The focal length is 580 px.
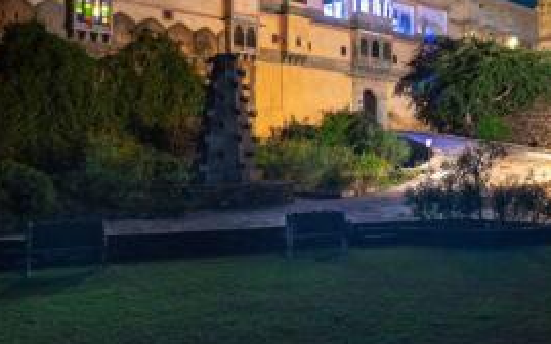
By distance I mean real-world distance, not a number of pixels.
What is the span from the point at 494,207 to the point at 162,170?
903 cm

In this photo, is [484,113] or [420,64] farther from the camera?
[420,64]

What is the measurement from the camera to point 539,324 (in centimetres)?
487

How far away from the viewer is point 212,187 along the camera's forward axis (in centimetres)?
1448

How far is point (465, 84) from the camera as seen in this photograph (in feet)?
100

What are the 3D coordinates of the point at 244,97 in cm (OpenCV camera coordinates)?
(-70, -198, 1566)

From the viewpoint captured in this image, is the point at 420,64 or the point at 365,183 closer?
the point at 365,183

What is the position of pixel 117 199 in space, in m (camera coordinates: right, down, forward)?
(-3.19, 0.50, 13.82)

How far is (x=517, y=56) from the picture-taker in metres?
29.9

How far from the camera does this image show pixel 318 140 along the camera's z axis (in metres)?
23.5

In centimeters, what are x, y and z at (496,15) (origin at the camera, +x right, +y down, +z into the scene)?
(1724, -1224, 4235)

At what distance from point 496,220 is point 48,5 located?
20902 millimetres

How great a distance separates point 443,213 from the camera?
1026 cm

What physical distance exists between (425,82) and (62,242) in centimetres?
2964

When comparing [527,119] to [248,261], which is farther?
[527,119]

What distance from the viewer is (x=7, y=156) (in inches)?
653

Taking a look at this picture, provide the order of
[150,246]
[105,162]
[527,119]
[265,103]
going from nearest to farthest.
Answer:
1. [150,246]
2. [105,162]
3. [527,119]
4. [265,103]

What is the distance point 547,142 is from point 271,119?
1416 centimetres

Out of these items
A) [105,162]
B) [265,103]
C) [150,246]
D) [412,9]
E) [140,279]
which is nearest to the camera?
[140,279]

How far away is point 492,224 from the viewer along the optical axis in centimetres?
950

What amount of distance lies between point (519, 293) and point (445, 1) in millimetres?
37984

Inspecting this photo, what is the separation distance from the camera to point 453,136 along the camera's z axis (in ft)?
101

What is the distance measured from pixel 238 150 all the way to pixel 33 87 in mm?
6836
